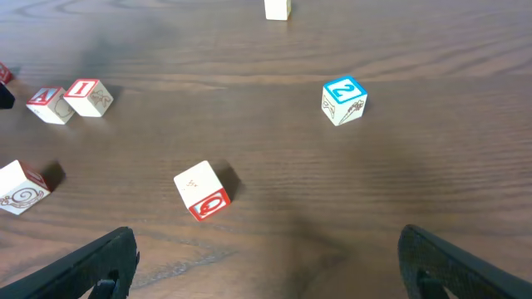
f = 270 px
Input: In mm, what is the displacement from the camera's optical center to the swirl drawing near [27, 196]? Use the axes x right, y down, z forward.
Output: (-207, 42, 234)
